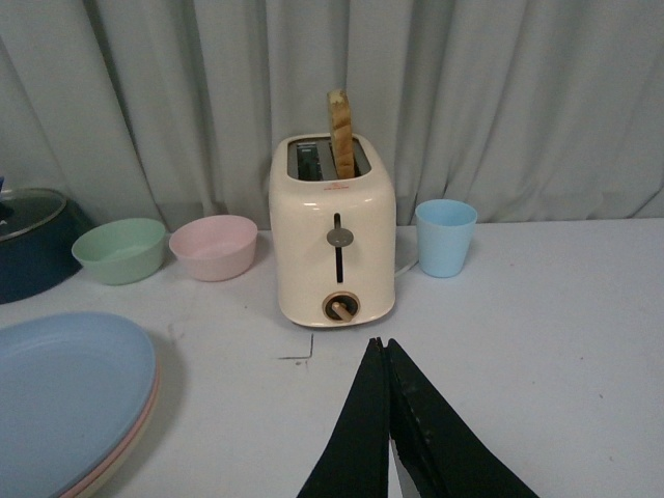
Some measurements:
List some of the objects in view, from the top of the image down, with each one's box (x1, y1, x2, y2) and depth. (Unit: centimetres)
cream toaster: [269, 134, 395, 327]; 37.5 cm
glass pot lid: [0, 188, 66, 242]; 54.6 cm
dark blue pot: [0, 189, 91, 304]; 52.0 cm
light blue cup: [415, 199, 477, 277]; 49.9 cm
pink bowl: [169, 215, 257, 281]; 61.3 cm
green bowl: [72, 218, 166, 285]; 61.4 cm
blue plate: [0, 312, 157, 498]; 40.2 cm

